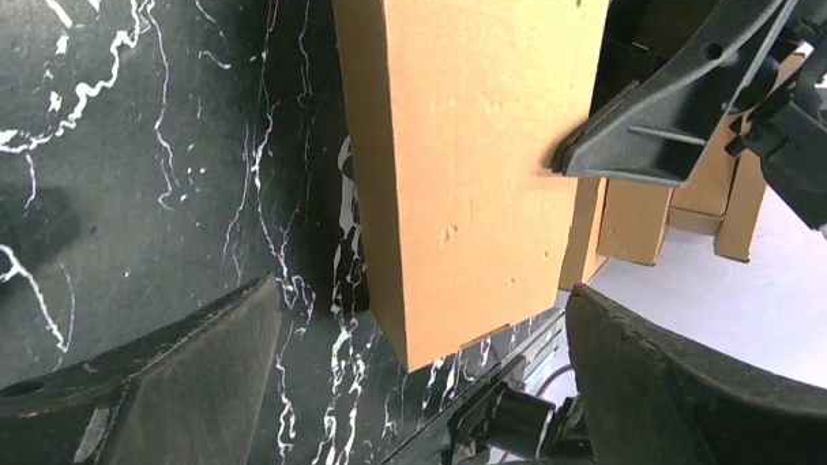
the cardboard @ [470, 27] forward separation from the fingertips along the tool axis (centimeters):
8.0
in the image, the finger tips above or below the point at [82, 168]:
below
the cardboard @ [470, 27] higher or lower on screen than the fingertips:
higher
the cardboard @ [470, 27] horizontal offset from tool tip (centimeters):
right by 1.6
